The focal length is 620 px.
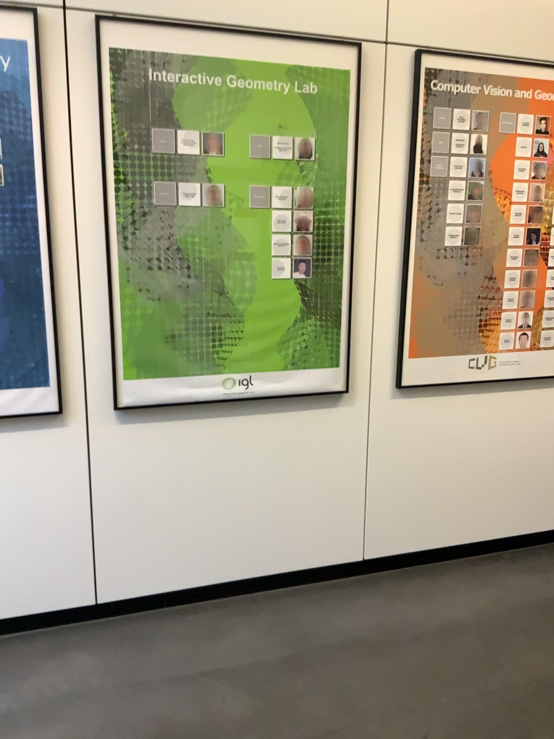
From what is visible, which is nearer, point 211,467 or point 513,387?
point 211,467

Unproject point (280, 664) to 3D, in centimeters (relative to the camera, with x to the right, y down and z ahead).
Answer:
(1, 104, 212)

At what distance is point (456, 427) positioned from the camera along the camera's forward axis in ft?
8.88

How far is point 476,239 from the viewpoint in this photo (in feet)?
8.26

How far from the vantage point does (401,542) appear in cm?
275

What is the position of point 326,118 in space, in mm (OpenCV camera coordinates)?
(182, -878, 2232)

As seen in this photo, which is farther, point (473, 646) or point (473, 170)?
point (473, 170)

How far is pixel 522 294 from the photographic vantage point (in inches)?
104

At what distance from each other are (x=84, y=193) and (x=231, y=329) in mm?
684

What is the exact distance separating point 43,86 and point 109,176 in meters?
0.33

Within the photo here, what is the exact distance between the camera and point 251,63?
6.93 feet

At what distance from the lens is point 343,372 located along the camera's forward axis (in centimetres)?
246

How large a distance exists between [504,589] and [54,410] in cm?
195

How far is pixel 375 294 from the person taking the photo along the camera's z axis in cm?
246

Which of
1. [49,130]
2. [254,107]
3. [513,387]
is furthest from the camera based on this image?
[513,387]

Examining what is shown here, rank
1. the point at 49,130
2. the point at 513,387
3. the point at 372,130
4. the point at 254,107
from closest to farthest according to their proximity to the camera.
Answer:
the point at 49,130, the point at 254,107, the point at 372,130, the point at 513,387

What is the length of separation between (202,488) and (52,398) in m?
0.66

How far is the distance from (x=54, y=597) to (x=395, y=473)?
1443 mm

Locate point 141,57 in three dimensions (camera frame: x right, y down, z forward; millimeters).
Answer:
(-437, -986, 2006)

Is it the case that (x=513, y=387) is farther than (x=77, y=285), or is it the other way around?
(x=513, y=387)

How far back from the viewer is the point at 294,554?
8.51 feet

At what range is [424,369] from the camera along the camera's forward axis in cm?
258

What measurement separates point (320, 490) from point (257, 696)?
0.83 m
